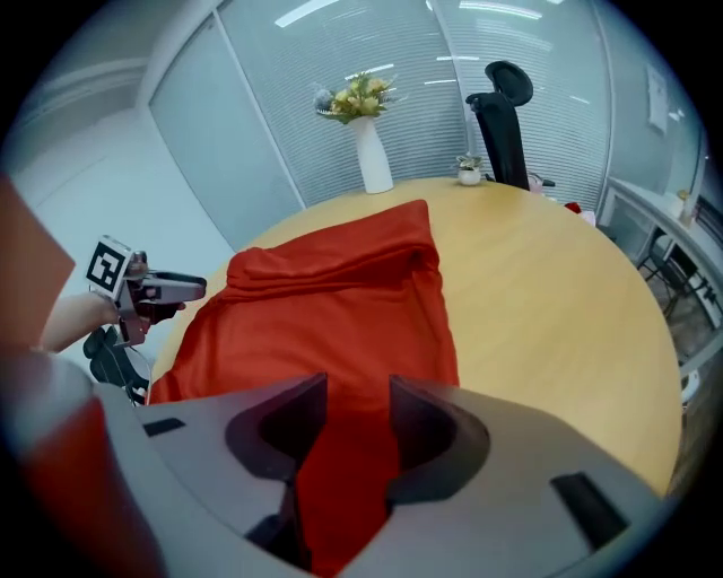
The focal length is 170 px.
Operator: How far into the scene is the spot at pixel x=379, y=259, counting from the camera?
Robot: 6.7 in
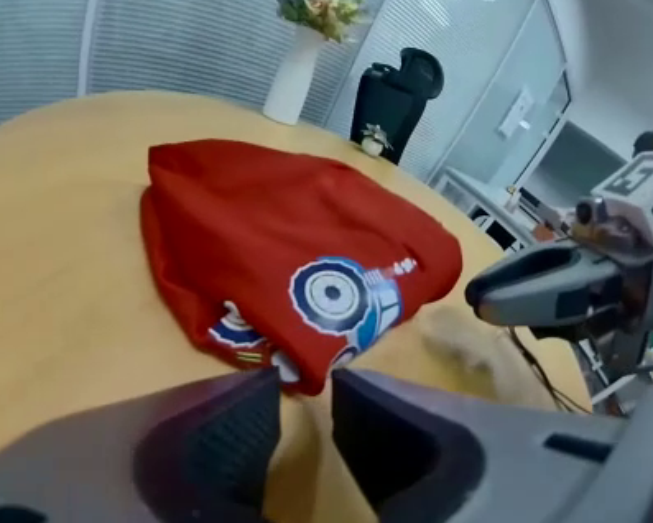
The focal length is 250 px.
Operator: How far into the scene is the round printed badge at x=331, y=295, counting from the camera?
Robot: 5.0 in
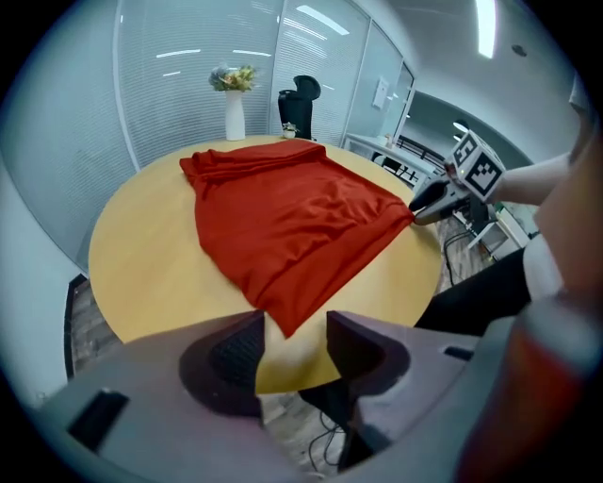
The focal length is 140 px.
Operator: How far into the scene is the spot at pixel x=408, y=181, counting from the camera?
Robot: 103.1 in
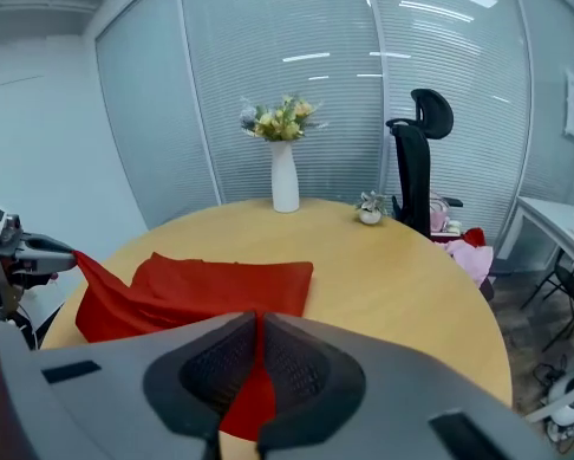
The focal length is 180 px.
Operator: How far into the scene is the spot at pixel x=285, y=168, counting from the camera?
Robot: 21.7 in
